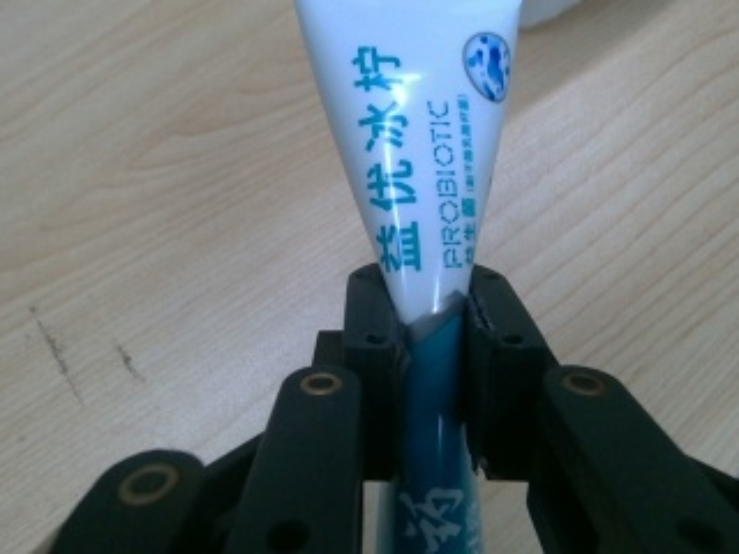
The picture puts the spot at (45, 402) at a depth of 180mm.
From where the picture was taken, the toothpaste tube at (414, 139) is about 86mm away.
Measured from the camera, the spot at (530, 185) is 189mm away.
